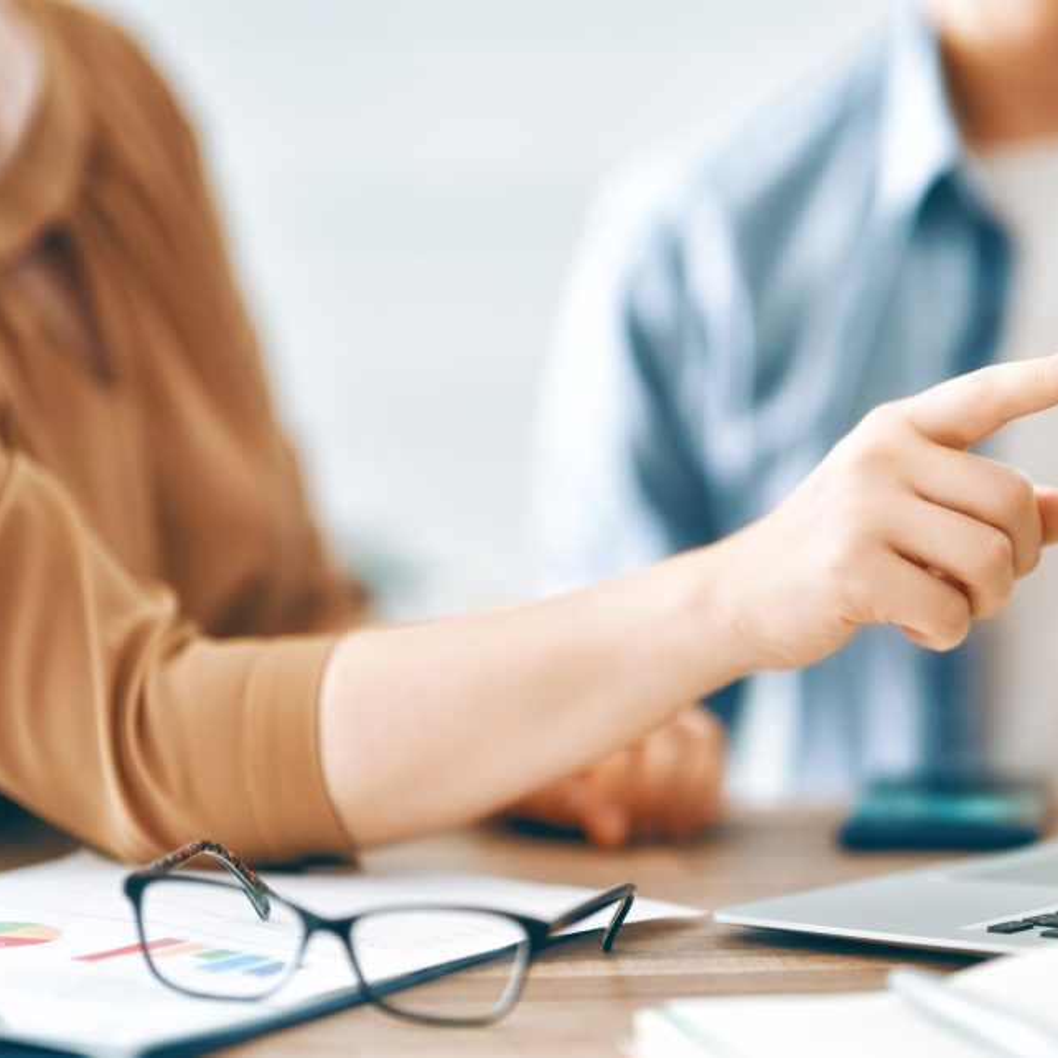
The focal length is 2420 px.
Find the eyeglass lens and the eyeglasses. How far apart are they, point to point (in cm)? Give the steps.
Eyeglass lens: pixel (457, 945), depth ≈ 74.6 cm
Eyeglasses: pixel (369, 941), depth ≈ 74.9 cm
Offset in the image plane ≈ 2.8 cm
Depth offset = 74.9 - 74.6 = 0.3 cm
Distance = √(offset in the image plane² + depth offset²) = √(2.8² + 0.3²) = 2.8 cm
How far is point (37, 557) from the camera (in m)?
0.85
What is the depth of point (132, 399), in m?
1.06
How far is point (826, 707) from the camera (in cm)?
142.1
